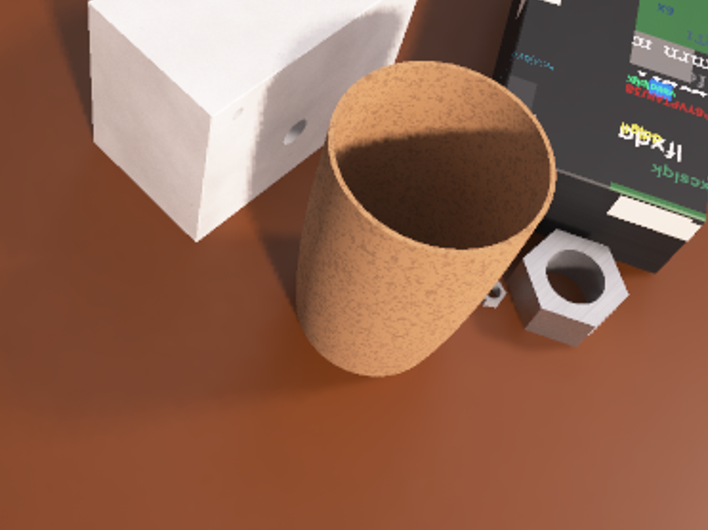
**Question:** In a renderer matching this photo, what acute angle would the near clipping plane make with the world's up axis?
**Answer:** 60 degrees

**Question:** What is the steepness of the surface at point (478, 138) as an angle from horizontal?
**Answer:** 89 degrees

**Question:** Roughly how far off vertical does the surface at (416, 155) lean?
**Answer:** 2 degrees

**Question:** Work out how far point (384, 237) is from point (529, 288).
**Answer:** 12.7 cm

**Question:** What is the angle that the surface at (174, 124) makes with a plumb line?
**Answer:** 0 degrees

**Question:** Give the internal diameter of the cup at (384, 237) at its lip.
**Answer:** 6.9 cm

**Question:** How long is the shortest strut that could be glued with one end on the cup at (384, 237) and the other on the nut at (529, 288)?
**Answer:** 2.8 cm

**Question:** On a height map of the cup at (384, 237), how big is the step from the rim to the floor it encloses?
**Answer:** 10.6 cm

